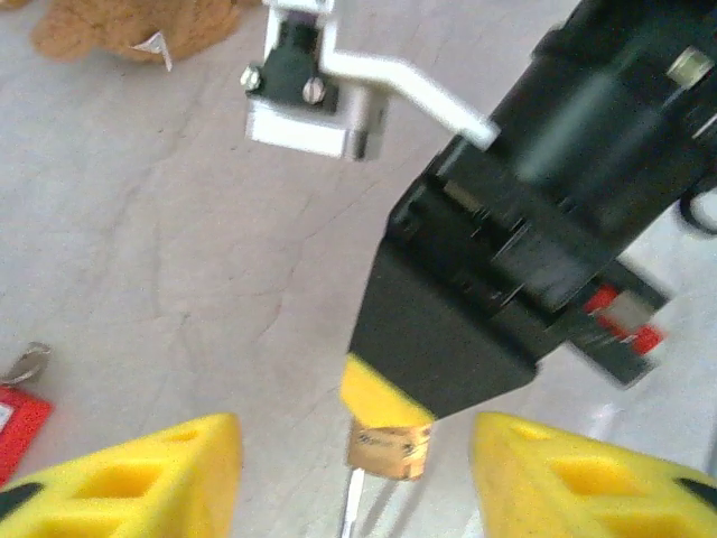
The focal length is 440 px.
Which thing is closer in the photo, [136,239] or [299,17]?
[299,17]

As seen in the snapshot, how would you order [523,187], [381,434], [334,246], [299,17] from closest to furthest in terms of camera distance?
[523,187] → [299,17] → [381,434] → [334,246]

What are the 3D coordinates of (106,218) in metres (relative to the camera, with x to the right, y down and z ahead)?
(-0.159, -0.034, 0.283)

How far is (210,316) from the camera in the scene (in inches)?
10.11

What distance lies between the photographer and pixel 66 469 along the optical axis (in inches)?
2.66

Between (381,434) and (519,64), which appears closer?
(381,434)

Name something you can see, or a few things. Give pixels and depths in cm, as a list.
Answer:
- brass padlock (389, 448): 16.2 cm

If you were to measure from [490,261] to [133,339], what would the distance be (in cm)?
21.2

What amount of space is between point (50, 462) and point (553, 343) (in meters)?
0.251

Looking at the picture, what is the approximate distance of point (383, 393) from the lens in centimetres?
14.1

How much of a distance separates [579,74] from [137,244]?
0.843ft

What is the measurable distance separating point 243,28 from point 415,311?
0.319m

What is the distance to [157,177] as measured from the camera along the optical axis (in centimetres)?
29.5

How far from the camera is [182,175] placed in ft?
0.969

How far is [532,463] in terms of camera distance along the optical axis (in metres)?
0.068

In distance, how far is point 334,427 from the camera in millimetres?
233

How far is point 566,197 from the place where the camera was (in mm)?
108

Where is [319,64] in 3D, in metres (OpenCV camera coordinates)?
(-0.009, -0.058, 0.123)
